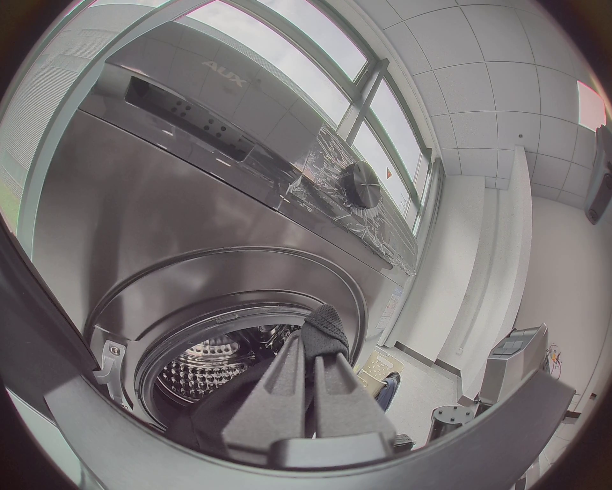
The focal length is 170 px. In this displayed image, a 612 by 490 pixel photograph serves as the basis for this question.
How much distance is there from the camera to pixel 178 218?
0.326 ft

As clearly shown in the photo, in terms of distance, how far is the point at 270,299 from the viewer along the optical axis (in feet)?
0.564

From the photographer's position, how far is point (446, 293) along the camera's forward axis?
5.533 feet

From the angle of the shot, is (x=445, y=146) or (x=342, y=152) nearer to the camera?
(x=342, y=152)

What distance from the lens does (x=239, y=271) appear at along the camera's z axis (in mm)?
144

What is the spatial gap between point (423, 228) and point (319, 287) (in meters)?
2.321

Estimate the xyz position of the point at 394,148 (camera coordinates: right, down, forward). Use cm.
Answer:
(94.5, -101.6, 147.7)

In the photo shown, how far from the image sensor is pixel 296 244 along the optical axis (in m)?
0.162

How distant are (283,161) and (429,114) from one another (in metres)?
2.518

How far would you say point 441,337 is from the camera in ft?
5.125

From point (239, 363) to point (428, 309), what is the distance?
2.315m

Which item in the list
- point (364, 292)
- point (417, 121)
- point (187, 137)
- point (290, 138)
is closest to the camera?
point (187, 137)

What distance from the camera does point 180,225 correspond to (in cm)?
10.2

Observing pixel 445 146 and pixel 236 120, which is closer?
pixel 236 120

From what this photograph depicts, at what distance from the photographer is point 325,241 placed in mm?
179

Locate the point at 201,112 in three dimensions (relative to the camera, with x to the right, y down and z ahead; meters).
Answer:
(-0.072, -0.092, 0.084)

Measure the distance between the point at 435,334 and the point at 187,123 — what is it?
8.715ft

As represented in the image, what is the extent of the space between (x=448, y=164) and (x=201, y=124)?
3.182 metres

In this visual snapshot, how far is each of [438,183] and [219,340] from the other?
2910 millimetres

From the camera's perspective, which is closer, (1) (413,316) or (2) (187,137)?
(2) (187,137)

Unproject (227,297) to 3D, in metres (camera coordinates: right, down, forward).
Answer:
(-0.075, 0.050, 0.145)

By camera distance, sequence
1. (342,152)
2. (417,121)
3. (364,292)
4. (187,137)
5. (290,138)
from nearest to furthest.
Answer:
(187,137)
(290,138)
(342,152)
(364,292)
(417,121)

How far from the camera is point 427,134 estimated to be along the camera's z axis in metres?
1.698
